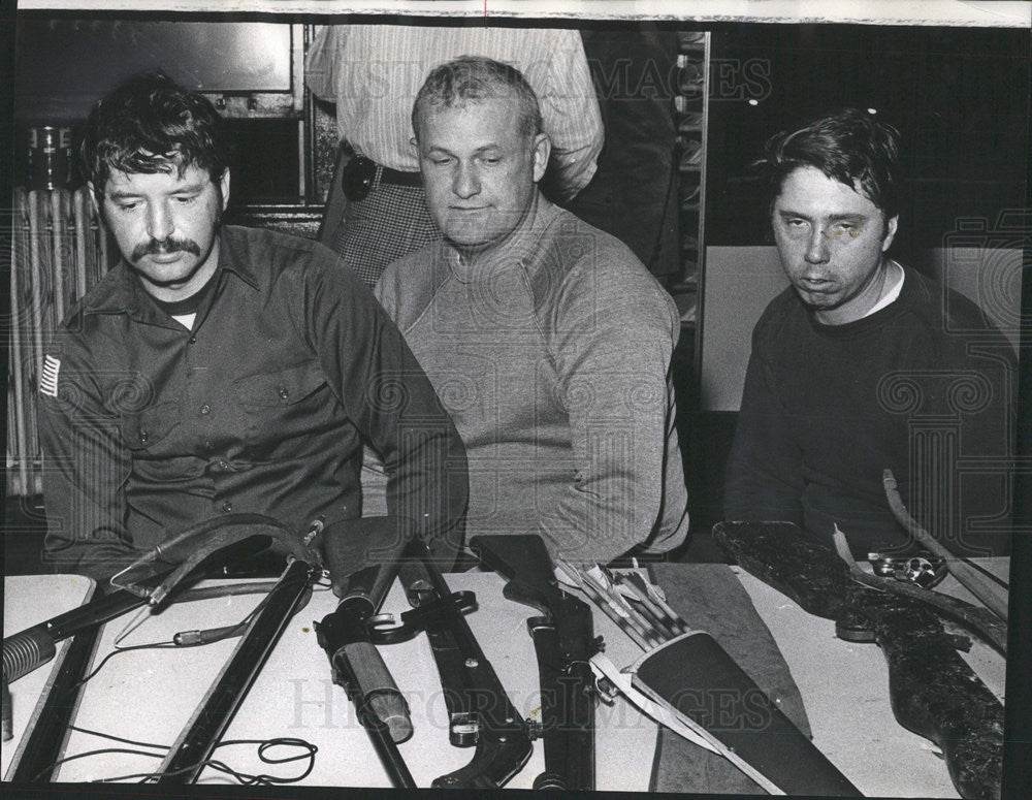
est. distance the striped shirt at (x=404, y=68) to the spot at pixel (x=392, y=107) (meters)	0.08
the striped shirt at (x=404, y=68) depth (meters)	3.01
camera range to the spot at pixel (x=539, y=478) (meters)	3.09
depth of the spot at pixel (x=900, y=77) (meters)	3.01
the spot at pixel (x=392, y=107) depth (from camera) (meters)	3.02
the spot at pixel (x=50, y=120) camera range (meters)	3.02
